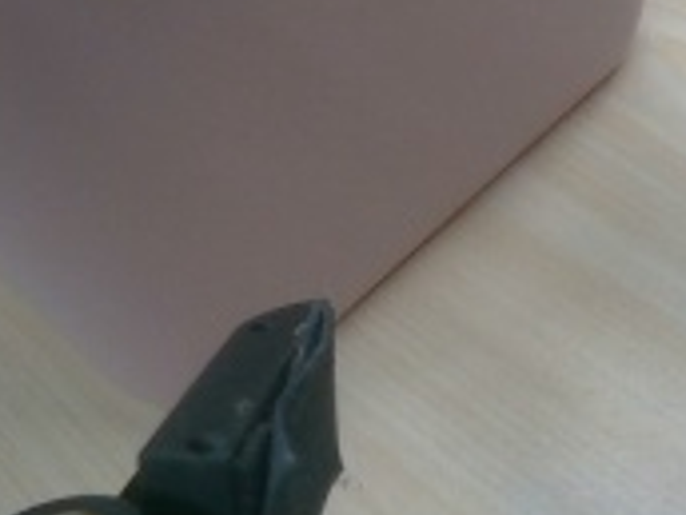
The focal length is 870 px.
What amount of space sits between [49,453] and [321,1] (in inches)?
4.36

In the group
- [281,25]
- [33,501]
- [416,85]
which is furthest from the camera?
[33,501]

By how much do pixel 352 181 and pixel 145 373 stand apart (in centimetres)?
4.8

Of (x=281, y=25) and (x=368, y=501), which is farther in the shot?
(x=368, y=501)

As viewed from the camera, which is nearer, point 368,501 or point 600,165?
point 368,501

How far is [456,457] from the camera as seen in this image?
0.513ft

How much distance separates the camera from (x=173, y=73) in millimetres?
100

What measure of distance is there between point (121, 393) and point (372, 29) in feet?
0.313

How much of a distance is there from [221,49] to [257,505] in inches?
2.10

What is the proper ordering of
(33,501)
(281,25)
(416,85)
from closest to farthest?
1. (281,25)
2. (416,85)
3. (33,501)

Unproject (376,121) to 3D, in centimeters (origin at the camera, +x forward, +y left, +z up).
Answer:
(14.4, -0.6, 2.2)

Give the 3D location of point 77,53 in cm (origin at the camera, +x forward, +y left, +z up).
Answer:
(9.2, 2.5, 2.0)

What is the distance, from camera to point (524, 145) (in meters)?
0.189

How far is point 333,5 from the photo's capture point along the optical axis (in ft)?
0.369

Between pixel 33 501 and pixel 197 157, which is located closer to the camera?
pixel 197 157

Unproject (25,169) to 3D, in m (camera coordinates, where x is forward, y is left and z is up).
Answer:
(0.099, 0.033, 0.009)

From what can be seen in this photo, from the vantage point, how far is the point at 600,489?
0.147 meters

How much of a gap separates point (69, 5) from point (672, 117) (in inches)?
5.69

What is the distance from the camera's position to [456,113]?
16.4cm

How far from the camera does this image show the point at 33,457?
0.177 m

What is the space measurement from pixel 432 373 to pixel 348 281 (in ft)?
0.079

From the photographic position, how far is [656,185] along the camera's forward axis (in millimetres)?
181

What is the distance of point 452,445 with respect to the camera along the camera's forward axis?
0.519 ft
